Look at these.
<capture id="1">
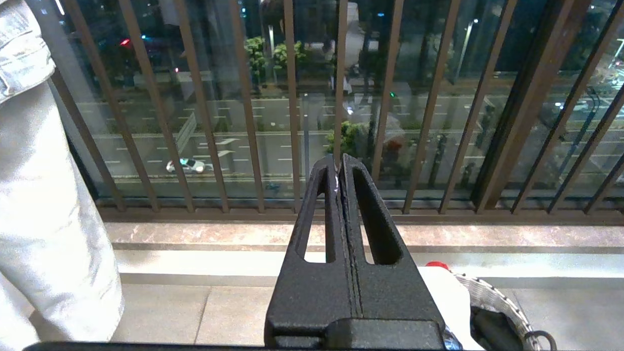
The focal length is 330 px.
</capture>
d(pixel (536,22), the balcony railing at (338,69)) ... 48.7 cm.
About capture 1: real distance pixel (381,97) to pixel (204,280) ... 93.8 cm.
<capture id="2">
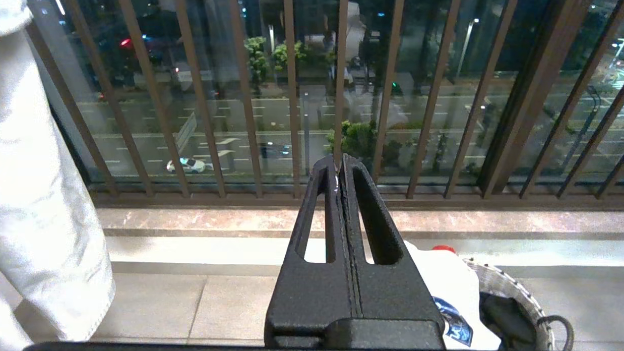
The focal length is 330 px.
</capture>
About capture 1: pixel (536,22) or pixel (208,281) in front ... Pixel (536,22).
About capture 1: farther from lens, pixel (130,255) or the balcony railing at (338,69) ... Pixel (130,255).
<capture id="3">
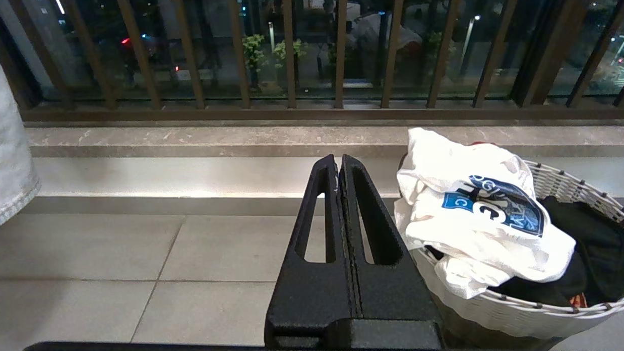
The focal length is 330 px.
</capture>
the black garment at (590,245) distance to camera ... 54.5 cm.
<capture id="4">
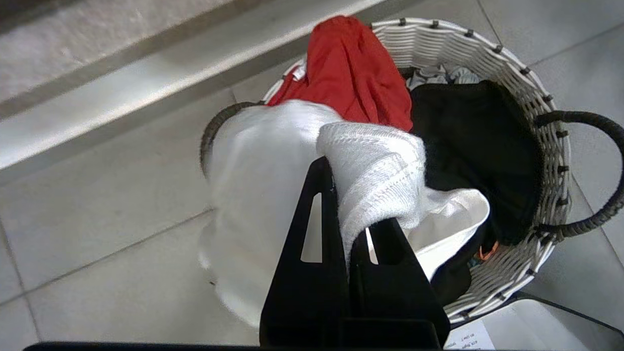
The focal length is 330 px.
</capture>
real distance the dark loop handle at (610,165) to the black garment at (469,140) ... 54.8 cm.
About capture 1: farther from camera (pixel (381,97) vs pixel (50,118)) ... Pixel (381,97).
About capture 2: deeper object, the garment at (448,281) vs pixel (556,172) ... Pixel (556,172).
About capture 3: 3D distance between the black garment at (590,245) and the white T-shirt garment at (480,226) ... 22.5 cm.
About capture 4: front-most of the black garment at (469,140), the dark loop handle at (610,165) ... The black garment.
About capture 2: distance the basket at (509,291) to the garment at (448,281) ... 21.0 cm.
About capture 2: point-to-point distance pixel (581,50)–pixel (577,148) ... 31.7 cm.
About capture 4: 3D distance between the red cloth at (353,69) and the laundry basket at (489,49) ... 17.7 cm.
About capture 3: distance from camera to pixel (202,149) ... 86.7 cm.
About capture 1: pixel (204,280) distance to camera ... 126.8 cm.
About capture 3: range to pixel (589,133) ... 88.9 cm.
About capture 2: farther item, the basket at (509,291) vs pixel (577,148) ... Pixel (577,148).
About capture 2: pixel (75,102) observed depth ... 93.1 cm.
